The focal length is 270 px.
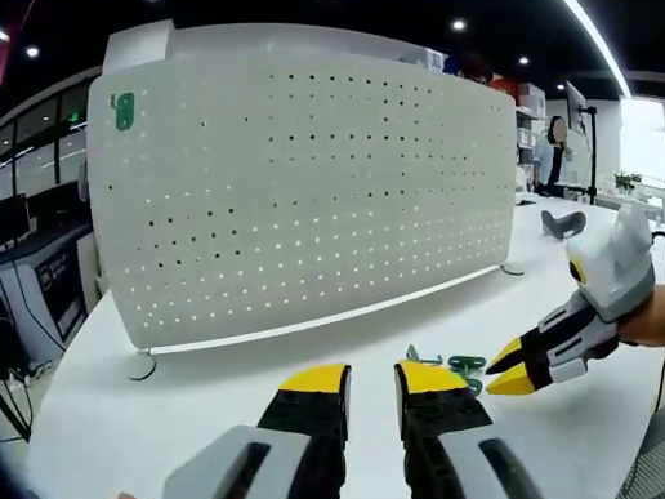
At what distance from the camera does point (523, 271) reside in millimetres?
476

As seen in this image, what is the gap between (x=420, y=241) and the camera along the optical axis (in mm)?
410

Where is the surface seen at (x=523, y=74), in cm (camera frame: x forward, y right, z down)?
(316.7, 328.2, -311.0)

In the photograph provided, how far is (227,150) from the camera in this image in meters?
0.280

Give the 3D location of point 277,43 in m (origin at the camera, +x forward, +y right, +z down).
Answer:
(2.219, -0.656, -2.126)

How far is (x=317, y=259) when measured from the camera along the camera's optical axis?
1.178 ft

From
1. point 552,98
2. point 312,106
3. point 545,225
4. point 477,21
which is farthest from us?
point 552,98

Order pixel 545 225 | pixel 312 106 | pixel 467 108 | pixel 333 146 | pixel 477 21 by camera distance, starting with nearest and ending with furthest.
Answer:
pixel 312 106 → pixel 333 146 → pixel 467 108 → pixel 545 225 → pixel 477 21

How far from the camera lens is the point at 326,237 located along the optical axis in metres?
0.353

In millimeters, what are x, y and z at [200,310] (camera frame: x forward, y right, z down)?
(320, -174, 79)

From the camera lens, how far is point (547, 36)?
1.995 meters

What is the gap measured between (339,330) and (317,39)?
310.7 cm

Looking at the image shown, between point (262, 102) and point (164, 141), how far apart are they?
12.3 cm

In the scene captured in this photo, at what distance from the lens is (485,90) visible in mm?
370

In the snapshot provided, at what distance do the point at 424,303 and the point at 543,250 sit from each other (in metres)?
0.438

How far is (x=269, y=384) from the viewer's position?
10.84 inches

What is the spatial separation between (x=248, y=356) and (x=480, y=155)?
0.482 meters

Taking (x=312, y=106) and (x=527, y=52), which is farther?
(x=527, y=52)

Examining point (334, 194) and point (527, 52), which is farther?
point (527, 52)

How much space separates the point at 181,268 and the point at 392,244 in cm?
29.2

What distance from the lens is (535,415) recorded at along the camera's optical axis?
0.566ft

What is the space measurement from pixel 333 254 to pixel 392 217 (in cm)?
10.0

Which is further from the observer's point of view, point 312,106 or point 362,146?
point 362,146
